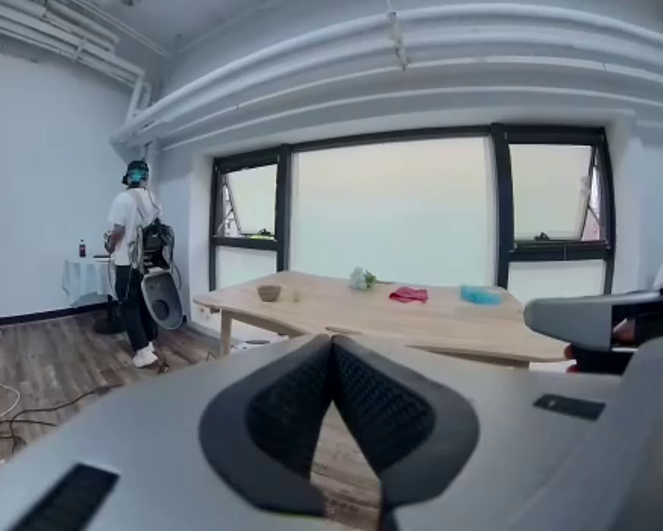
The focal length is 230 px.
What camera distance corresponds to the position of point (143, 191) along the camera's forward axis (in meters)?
1.307

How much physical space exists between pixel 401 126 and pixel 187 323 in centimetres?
263.2

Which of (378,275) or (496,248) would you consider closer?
(496,248)

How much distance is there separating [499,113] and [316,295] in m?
1.498

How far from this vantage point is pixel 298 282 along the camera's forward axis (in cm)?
128.1

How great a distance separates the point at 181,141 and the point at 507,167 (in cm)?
292.8

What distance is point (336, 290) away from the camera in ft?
3.814

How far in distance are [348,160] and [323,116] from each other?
1.392 ft

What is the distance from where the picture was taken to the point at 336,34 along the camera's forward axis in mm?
719

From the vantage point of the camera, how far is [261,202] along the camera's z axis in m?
2.179

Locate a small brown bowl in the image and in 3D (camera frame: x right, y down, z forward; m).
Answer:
(272,292), at (-0.255, 0.119, 0.987)

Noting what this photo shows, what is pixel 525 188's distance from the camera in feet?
3.946

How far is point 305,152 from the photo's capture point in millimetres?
1790

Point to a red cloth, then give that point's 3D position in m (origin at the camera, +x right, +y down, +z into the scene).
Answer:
(408, 295), at (0.359, 0.145, 1.055)

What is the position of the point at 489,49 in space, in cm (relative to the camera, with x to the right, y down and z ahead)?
(81.9, -102.8, 68.1)

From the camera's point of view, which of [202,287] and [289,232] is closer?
[289,232]

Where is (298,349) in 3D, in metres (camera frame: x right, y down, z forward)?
(-0.014, 0.038, 0.101)

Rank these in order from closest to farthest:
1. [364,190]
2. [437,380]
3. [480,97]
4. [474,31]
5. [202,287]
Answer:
[437,380]
[474,31]
[480,97]
[364,190]
[202,287]

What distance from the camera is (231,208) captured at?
234.1cm
